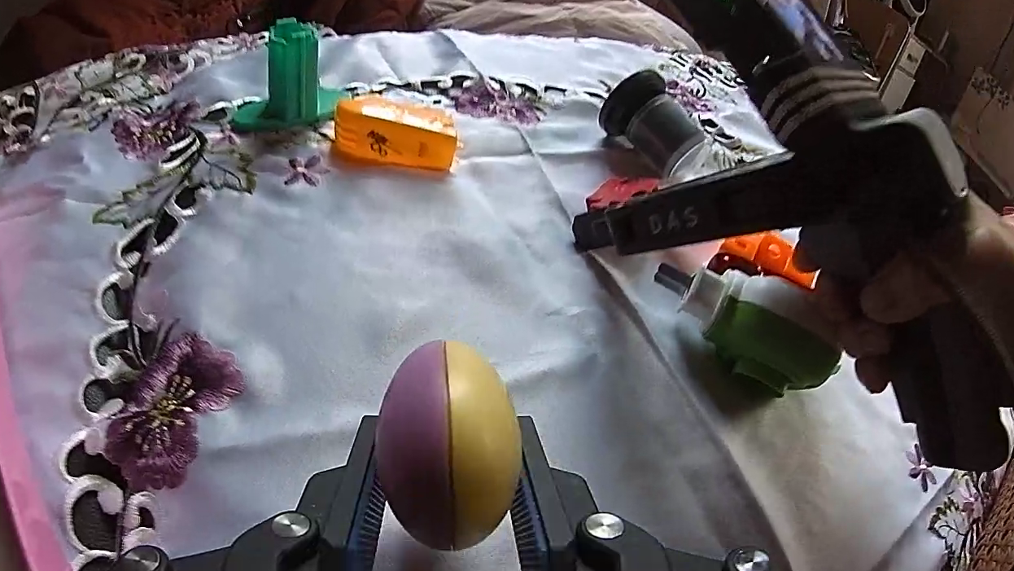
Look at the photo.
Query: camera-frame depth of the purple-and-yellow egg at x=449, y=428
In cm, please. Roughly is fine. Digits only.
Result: 8
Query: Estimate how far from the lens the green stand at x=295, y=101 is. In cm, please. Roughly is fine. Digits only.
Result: 27
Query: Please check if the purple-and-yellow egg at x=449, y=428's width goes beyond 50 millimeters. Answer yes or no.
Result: No
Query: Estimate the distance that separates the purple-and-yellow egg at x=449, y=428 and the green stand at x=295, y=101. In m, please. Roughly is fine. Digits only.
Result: 0.25
